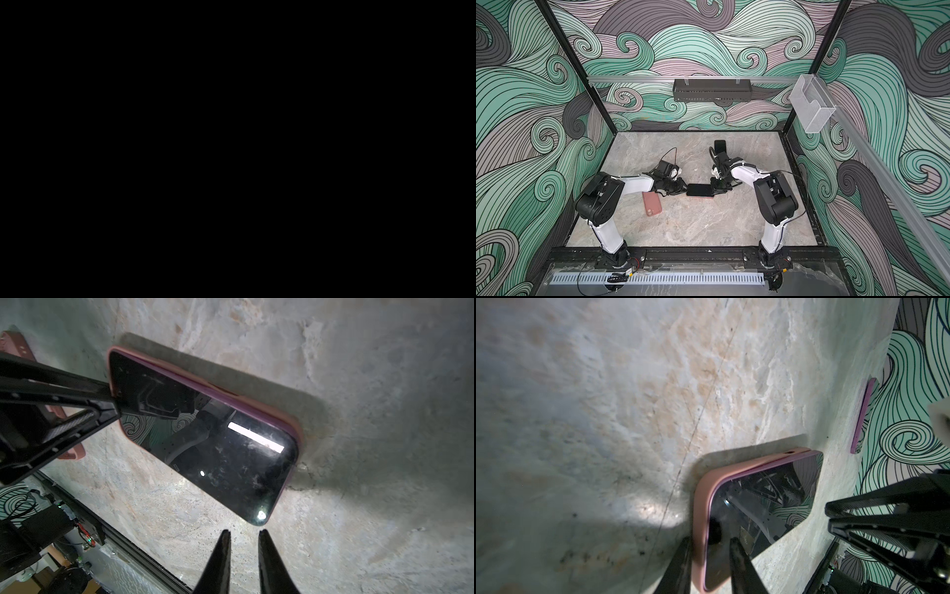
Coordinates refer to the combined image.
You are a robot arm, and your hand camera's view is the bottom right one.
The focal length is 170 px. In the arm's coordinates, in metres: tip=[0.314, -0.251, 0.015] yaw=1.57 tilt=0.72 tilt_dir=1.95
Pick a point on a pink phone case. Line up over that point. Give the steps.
Pink phone case: at (701, 503)
Spot straight below the gripper: (708, 546)
Gap right in the image ≈ -0.004 m
Gap up in the image ≈ 0.026 m
Image right, in the arm's axes = (cos(yaw), sin(yaw)) = (cos(1.57), sin(1.57)) = (0.001, 1.000)
Image up, in the arm's axes = (-sin(yaw), cos(yaw)) = (-1.000, 0.001)
Move = gap right × image right + gap up × image up = -0.004 × (0.001, 1.000) + 0.026 × (-1.000, 0.001) = (-0.026, -0.004) m
Goal = tip + move = (0.314, -0.251) + (-0.026, -0.004) = (0.288, -0.255) m
Distance to move = √((-0.026)² + (-0.004)²) = 0.026 m
Lined up already (within 0.02 m)? 0.026 ≥ 0.02, so no
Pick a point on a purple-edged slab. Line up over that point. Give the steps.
Purple-edged slab: at (863, 418)
Spot straight below the gripper: (708, 546)
Gap right in the image ≈ 0.412 m
Gap up in the image ≈ 0.056 m
Image right, in the arm's axes = (cos(yaw), sin(yaw)) = (cos(1.57), sin(1.57)) = (0.001, 1.000)
Image up, in the arm's axes = (-sin(yaw), cos(yaw)) = (-1.000, 0.001)
Move = gap right × image right + gap up × image up = 0.412 × (0.001, 1.000) + 0.056 × (-1.000, 0.001) = (-0.056, 0.412) m
Goal = tip + move = (0.314, -0.251) + (-0.056, 0.412) = (0.258, 0.161) m
Distance to move = √((-0.056)² + 0.412²) = 0.416 m
Lined up already (within 0.02 m)? 0.416 ≥ 0.02, so no
